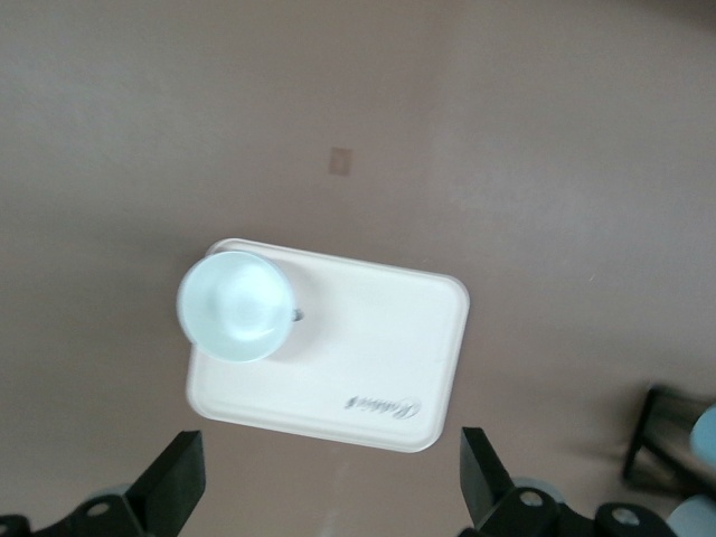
[request] Please report the distance between the lens and pixel (94, 53).
[reply] Roughly 47 centimeters.
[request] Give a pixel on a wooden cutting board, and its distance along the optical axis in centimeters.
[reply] I don't see a wooden cutting board.
[request] What depth would a depth sensor at the camera report for pixel (106, 137)?
[reply] Roughly 48 centimeters.
[request] Where in the image do you see the tray, and how far from the camera (in centimeters)?
[reply] (369, 358), 52 centimeters
